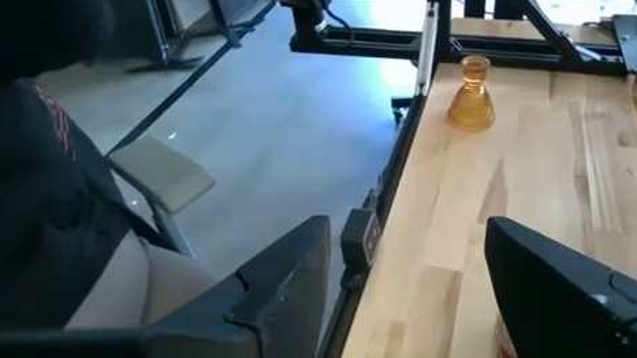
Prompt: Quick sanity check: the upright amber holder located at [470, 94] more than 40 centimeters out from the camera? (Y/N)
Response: Y.

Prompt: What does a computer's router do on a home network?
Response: It passes data between the devices on the home network and the internet.

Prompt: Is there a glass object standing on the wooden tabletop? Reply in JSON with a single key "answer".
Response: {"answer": "yes"}

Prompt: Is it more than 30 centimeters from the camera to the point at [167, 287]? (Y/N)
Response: Y.

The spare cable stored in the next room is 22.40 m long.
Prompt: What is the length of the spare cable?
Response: 22.40 m

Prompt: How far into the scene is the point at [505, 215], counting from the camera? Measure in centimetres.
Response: The point at [505, 215] lies at roughly 49.4 centimeters from the camera.

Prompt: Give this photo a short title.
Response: Gripper beside a wooden workbench

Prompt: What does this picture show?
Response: A robot gripper's dark jaws reach over the edge of a light wooden table with an amber glass piece on it, while a person sits at the left.

